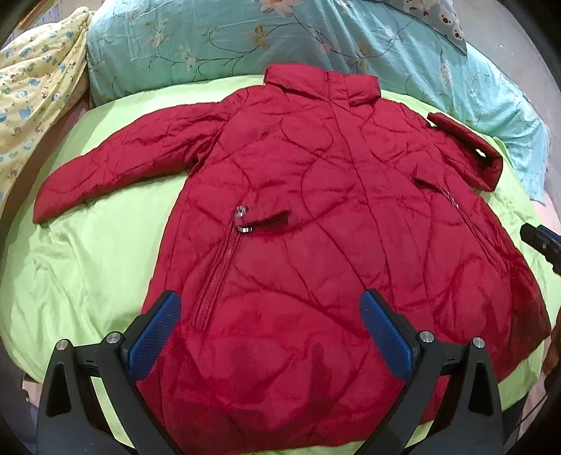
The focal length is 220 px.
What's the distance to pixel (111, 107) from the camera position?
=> Close to 41.4 cm.
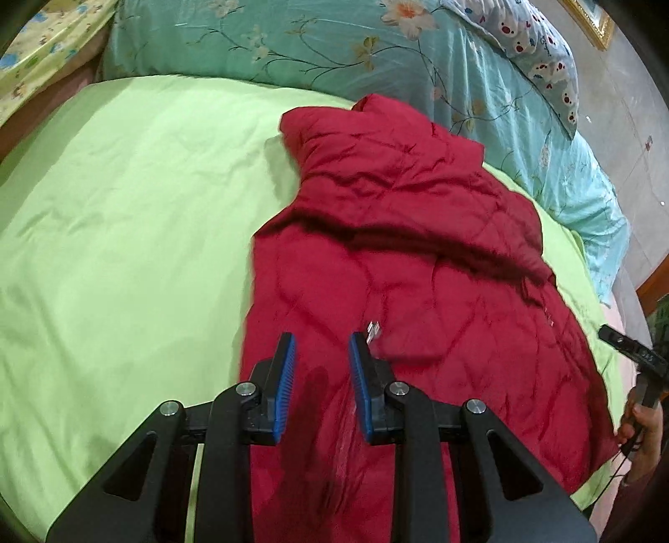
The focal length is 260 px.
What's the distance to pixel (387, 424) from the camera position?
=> Close to 6.4 cm.
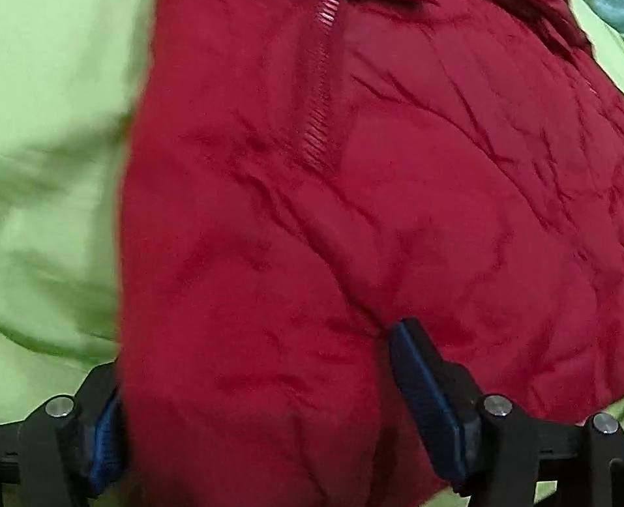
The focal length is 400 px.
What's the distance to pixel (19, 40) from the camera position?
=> Close to 10.8 cm.
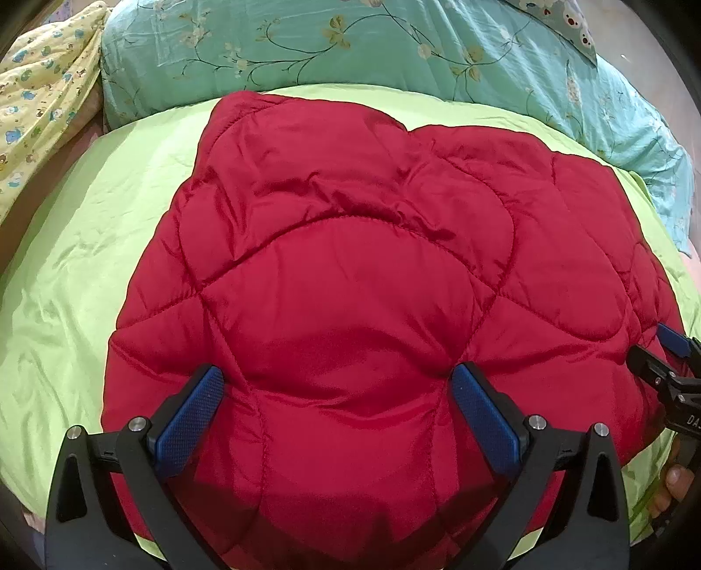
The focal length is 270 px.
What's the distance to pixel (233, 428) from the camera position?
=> Close to 9.3 cm.
